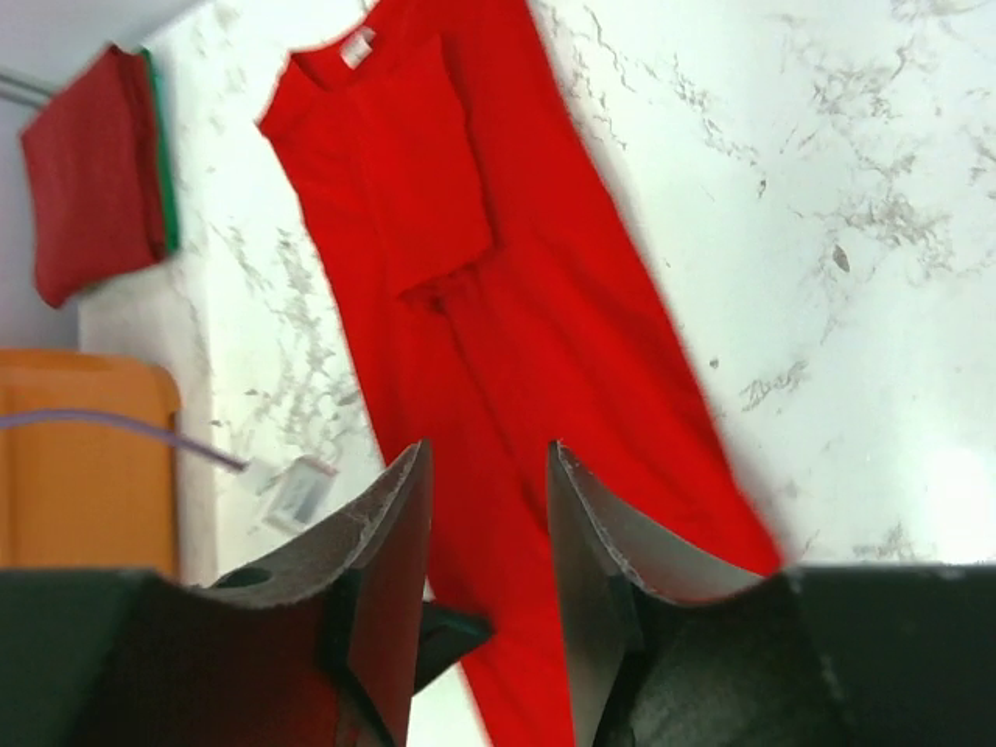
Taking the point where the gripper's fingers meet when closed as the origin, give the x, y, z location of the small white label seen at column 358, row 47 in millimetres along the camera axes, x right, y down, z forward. (-106, -280, 329)
